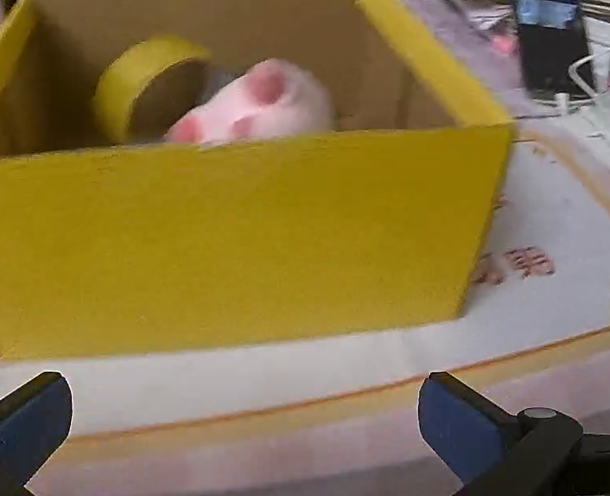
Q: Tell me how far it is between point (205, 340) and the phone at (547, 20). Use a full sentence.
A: A string stretched from point (205, 340) to the phone at (547, 20) would measure 433 millimeters.
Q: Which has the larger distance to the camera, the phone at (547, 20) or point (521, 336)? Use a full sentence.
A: Of the phone at (547, 20) and point (521, 336), the more distant from the viewpoint is the phone at (547, 20).
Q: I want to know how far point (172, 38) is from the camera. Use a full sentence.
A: The distance between the lens and point (172, 38) is 364 millimeters.
